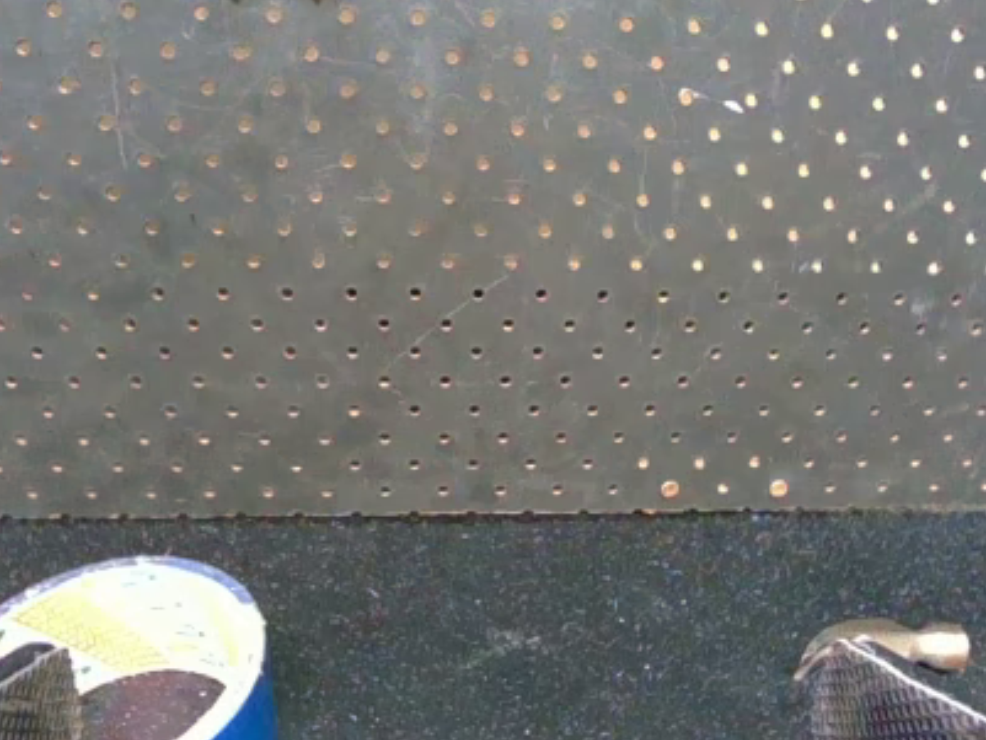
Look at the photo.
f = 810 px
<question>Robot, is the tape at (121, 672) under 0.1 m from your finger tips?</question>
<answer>Nope</answer>
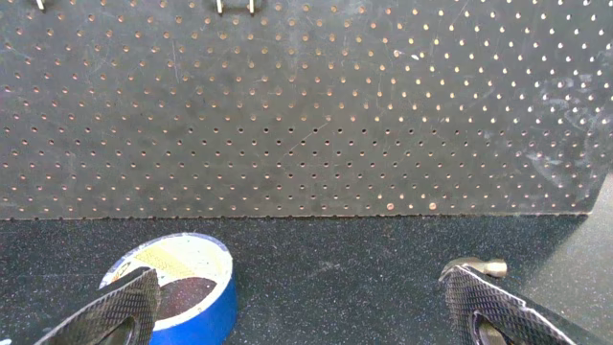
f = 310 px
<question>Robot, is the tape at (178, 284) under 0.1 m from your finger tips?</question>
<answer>Nope</answer>
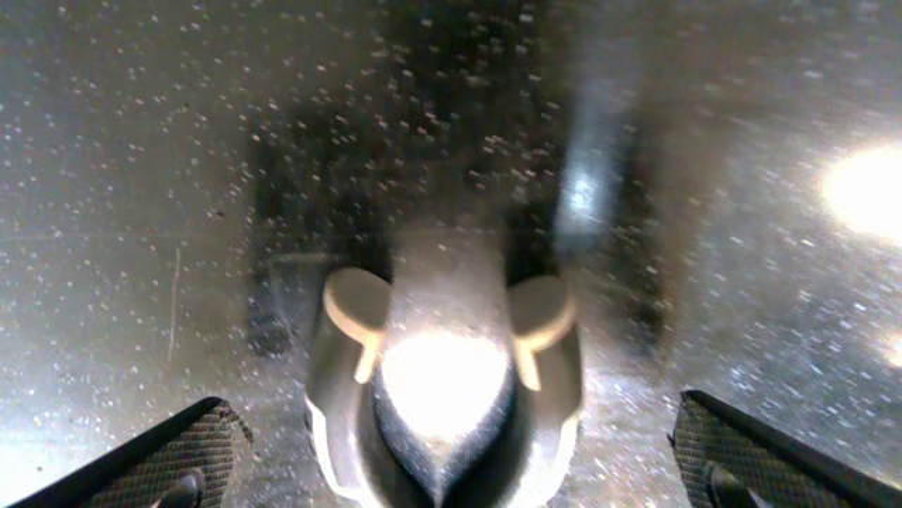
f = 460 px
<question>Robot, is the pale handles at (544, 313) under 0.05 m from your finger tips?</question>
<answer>Yep</answer>
